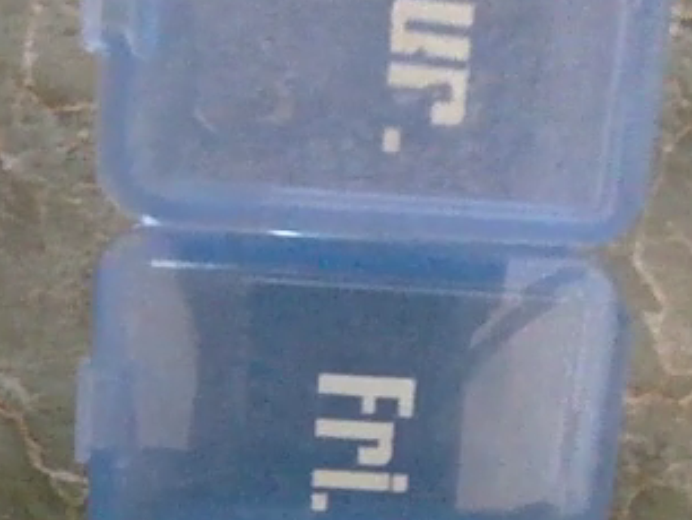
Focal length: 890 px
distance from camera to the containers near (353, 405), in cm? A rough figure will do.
6 cm

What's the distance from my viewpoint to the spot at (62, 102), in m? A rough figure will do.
0.09 m

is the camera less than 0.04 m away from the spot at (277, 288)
Nope

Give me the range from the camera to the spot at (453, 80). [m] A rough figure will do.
0.06 m

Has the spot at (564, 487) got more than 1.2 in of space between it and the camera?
Yep

